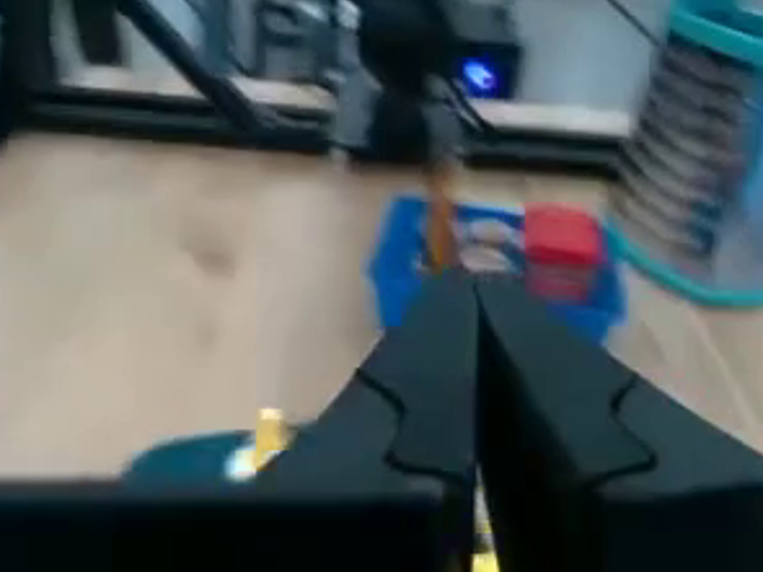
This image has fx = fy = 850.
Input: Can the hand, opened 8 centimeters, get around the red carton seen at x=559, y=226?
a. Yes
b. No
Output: a. Yes
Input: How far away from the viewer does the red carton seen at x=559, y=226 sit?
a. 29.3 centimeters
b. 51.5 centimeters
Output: b. 51.5 centimeters
